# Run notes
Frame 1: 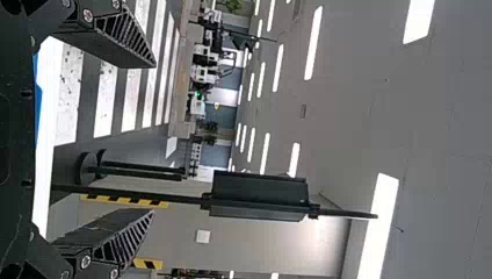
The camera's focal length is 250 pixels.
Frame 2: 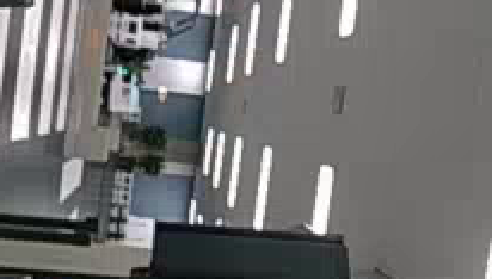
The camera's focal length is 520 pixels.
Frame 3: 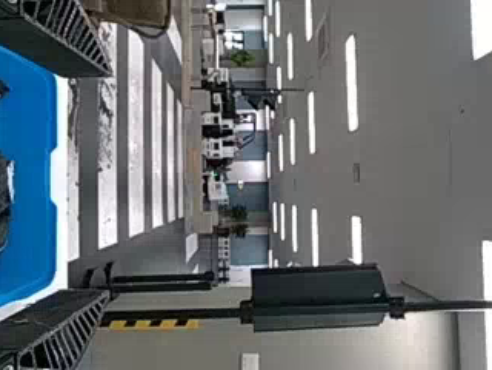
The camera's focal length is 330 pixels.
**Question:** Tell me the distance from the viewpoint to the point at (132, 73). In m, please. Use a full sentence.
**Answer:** The distance between the lens and the point at (132, 73) is 3.46m.

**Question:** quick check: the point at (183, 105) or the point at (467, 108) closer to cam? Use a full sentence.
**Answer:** Comparing the point at (183, 105) with the point at (467, 108), the nearer to the camera is the point at (467, 108).

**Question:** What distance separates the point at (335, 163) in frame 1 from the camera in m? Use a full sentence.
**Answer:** The range from the camera to the point at (335, 163) in frame 1 is 3.02m.

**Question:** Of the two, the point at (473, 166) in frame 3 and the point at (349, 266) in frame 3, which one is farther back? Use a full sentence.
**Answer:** Between the point at (473, 166) in frame 3 and the point at (349, 266) in frame 3, the more distant from the lens is the point at (473, 166) in frame 3.

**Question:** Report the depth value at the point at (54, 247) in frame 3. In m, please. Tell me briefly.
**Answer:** The point at (54, 247) in frame 3 sits 0.48m from the camera.

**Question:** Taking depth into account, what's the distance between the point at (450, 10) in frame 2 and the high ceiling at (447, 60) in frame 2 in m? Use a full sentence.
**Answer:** Measured in 3D, the distance from the point at (450, 10) in frame 2 to the high ceiling at (447, 60) in frame 2 is 0.28m.

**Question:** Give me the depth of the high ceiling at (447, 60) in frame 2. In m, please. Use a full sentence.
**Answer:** The distance between the lens and the high ceiling at (447, 60) in frame 2 is 2.85m.

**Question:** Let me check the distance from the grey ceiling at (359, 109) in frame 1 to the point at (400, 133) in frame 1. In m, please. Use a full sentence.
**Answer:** In the real scene, the grey ceiling at (359, 109) in frame 1 and the point at (400, 133) in frame 1 are separated by 0.68m, point to point.

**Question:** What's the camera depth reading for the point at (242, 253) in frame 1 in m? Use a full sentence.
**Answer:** The depth at the point at (242, 253) in frame 1 is 2.45m.

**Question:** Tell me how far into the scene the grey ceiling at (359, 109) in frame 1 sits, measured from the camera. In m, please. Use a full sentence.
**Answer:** The distance from the camera to the grey ceiling at (359, 109) in frame 1 is 2.70m.

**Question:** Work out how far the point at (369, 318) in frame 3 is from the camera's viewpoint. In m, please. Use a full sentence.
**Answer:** From where the picture was taken, the point at (369, 318) in frame 3 is about 1.75m away.

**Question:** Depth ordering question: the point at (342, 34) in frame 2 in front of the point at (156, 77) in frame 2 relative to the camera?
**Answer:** Yes.

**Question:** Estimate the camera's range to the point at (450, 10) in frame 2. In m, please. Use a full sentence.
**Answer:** The distance from the camera to the point at (450, 10) in frame 2 is 2.87m.

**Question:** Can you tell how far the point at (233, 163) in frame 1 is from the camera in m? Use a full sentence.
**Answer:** Looking through the camera, the point at (233, 163) in frame 1 is about 9.89m away.

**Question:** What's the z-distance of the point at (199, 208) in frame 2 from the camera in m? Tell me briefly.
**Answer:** The point at (199, 208) in frame 2 sits 11.22m from the camera.

